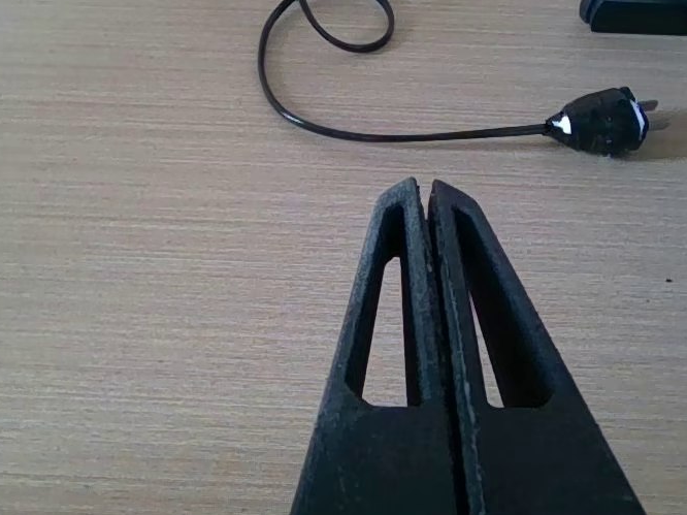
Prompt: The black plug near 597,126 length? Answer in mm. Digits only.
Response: 49

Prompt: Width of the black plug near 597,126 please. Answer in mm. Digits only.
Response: 34

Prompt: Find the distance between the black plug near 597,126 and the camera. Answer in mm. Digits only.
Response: 338

